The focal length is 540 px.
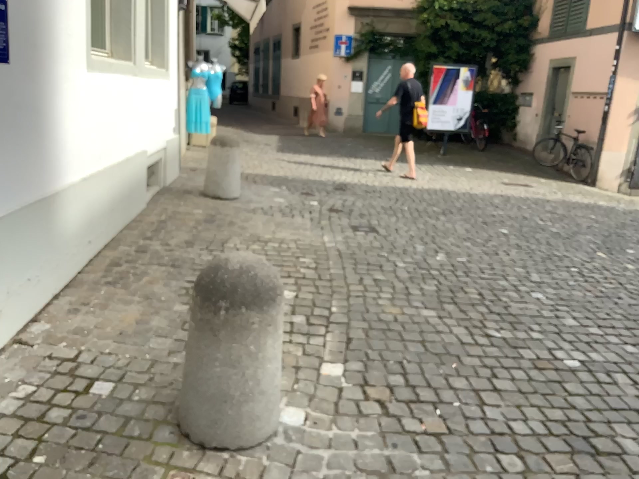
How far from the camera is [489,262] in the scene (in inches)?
179

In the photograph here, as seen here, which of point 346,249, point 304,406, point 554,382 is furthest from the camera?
point 346,249

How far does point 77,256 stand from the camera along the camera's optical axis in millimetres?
3264

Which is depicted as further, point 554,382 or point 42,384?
point 554,382

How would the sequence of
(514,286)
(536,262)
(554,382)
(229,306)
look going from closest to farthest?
1. (229,306)
2. (554,382)
3. (514,286)
4. (536,262)

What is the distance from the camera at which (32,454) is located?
1.83 m

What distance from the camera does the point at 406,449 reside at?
207cm

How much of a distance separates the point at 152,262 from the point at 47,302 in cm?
92

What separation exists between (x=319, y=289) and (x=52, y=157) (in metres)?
1.77

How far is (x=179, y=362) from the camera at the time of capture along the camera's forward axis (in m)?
2.50

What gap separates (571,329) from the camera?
339 centimetres

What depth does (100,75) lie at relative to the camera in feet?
11.8

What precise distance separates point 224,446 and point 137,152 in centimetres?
328

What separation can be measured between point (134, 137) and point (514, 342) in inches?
131

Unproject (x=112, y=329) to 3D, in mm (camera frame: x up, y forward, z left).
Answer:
(-455, 2721, 1025)

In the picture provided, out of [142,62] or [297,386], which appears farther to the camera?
[142,62]

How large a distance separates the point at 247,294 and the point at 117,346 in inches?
41.4

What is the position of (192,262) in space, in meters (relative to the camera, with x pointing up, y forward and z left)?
(-0.16, 3.80, 0.87)

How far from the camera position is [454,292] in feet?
12.3

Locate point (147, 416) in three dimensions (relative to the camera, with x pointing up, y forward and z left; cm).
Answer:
(-69, 208, 65)

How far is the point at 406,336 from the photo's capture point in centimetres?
301

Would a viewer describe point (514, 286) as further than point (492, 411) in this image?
Yes

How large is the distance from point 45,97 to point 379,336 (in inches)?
85.3
